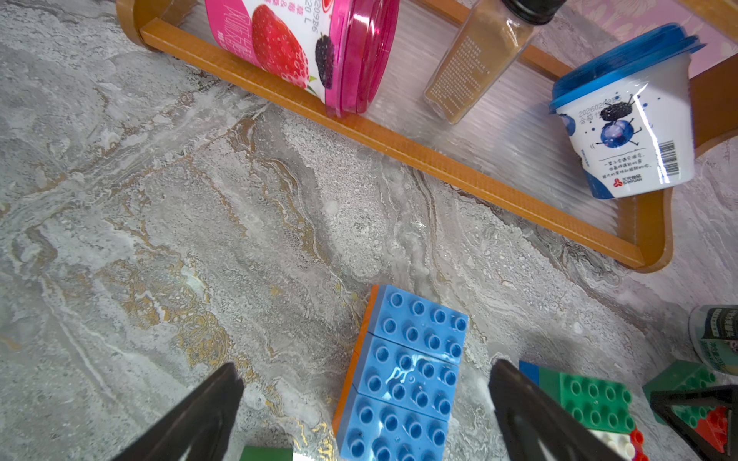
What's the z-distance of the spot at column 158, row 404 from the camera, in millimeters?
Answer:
I'd estimate 162 mm.
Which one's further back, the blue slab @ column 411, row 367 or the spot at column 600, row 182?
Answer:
The spot at column 600, row 182, I'd say.
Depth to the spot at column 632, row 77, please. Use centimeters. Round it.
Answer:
Maybe 20 cm.
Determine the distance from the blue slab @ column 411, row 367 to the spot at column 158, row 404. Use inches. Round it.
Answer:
Around 6 in, point to point.
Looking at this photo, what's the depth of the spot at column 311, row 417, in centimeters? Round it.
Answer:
Looks like 18 cm.
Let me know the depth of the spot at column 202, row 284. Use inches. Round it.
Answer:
About 7 in from the camera.
